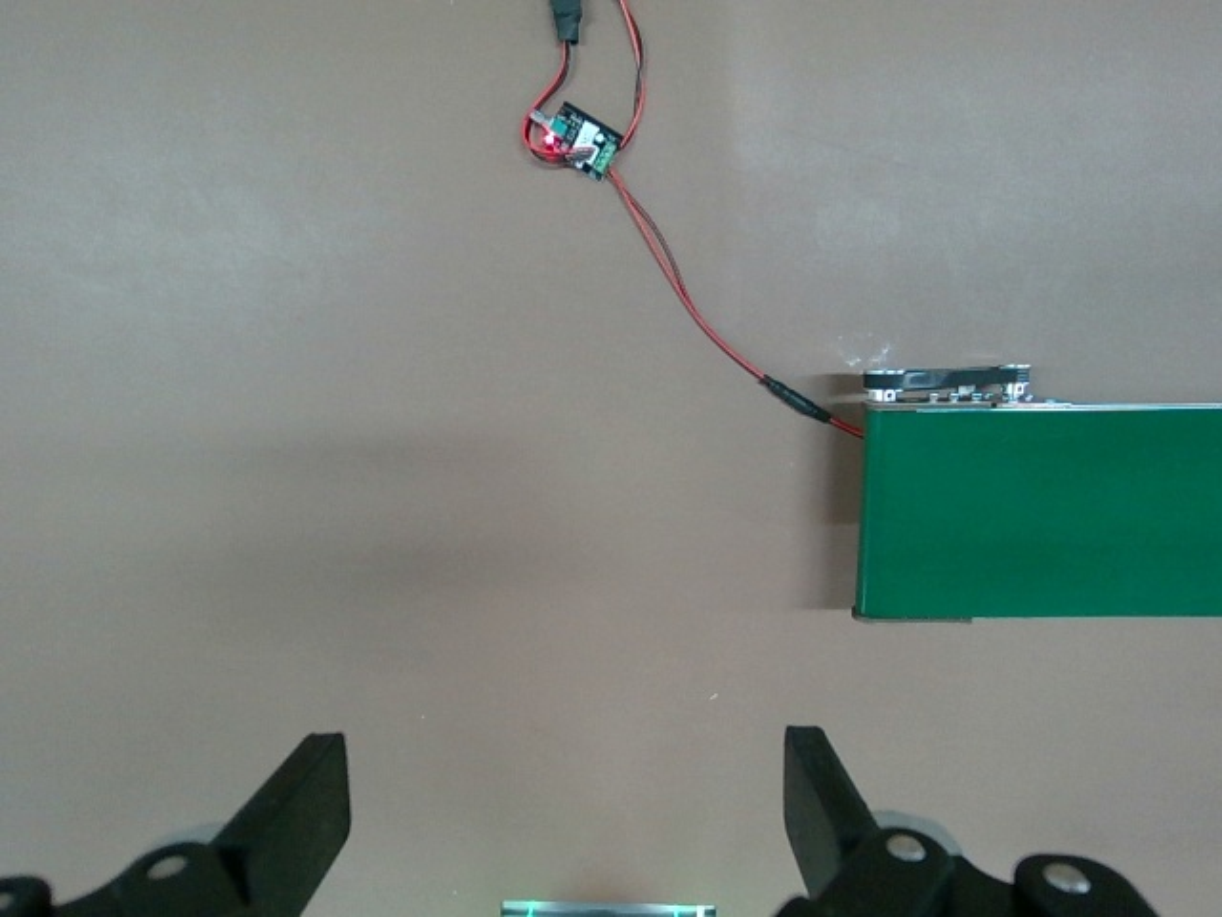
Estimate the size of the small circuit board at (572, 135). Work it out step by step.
Actual size ≈ 4.9 cm
Edges: (551, 123), (612, 159)
Apparent size = √((612 - 551)² + (159 - 123)²) = 71 px
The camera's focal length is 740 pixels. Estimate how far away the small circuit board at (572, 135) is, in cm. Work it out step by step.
Distance from the camera = focal length · actual size / apparent size = 740 · 4.9 / 71 = 51.1 cm
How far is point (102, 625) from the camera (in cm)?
62.8
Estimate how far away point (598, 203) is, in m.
0.538
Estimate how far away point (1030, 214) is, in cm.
52.6
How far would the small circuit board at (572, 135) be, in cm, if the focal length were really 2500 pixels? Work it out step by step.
Distance from the camera = focal length · actual size / apparent size = 2500 · 4.9 / 71 = 172.5 cm
